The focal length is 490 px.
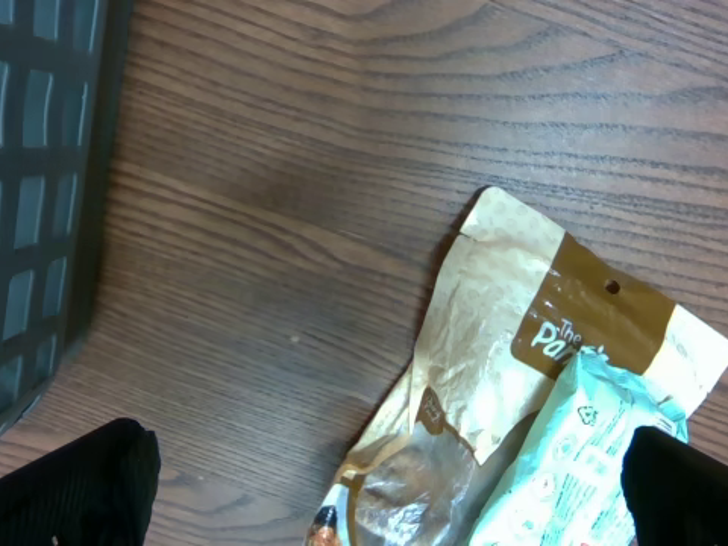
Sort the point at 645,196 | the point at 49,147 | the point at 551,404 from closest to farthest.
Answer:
1. the point at 49,147
2. the point at 551,404
3. the point at 645,196

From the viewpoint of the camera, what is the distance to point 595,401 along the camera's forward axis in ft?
0.681

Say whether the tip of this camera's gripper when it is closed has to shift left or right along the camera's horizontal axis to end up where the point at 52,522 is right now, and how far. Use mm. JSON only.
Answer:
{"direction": "left", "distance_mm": 48}

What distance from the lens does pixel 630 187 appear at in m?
0.231

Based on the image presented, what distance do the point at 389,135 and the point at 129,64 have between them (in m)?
0.129

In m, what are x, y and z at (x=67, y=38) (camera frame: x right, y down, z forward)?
(-0.106, -0.084, 0.178)

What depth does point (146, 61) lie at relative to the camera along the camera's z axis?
23.9 cm

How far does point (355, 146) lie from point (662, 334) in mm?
174

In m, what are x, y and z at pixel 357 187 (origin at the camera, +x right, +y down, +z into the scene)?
(-0.003, -0.042, 0.242)

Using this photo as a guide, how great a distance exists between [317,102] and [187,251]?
0.101 metres

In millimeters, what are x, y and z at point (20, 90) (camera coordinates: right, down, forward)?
(-109, -58, 159)

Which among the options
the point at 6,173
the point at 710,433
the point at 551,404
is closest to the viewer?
the point at 6,173

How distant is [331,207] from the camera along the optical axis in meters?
0.245

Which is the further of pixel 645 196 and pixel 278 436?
pixel 278 436

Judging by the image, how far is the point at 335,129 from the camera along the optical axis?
0.237 meters

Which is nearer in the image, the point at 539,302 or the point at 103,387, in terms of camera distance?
the point at 539,302

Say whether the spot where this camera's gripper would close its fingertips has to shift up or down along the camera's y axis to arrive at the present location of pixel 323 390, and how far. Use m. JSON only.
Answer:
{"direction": "down", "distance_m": 0.030}

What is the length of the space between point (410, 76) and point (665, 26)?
117 mm

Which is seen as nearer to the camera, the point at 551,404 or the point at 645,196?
the point at 551,404

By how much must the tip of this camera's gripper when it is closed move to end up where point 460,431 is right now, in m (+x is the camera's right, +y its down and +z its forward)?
(0.041, 0.039, 0.128)

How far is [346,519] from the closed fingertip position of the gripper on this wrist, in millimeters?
172

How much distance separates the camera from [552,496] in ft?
0.689

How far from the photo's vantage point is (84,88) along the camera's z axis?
19.7 cm

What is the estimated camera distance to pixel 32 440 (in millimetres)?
294

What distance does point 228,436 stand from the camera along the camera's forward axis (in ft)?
0.916

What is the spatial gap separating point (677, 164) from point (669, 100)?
30mm

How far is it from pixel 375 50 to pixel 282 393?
181 mm
